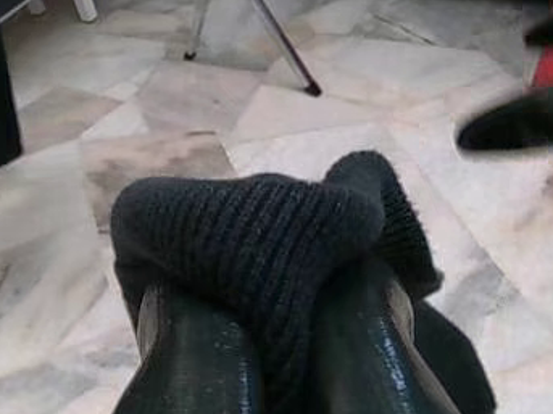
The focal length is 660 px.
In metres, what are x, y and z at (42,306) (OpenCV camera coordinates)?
(-0.416, 0.178, 1.110)

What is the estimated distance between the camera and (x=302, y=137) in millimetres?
1351

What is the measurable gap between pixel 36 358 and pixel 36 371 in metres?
0.025

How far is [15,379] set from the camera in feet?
3.324

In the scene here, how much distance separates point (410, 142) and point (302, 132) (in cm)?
21.8

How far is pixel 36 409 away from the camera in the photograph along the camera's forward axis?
96.9 centimetres

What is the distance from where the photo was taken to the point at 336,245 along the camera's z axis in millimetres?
74

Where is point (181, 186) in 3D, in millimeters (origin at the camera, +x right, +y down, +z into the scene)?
(-11, -2, 77)

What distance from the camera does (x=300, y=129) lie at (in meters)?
1.368

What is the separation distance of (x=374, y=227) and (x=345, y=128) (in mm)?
1290

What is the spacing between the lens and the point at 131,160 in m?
1.359

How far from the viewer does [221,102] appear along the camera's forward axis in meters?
1.462

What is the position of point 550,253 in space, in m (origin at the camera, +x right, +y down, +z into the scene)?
(0.443, 0.078, 1.088)

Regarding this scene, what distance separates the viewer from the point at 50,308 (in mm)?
1105

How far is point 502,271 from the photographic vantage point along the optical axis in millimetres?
1073
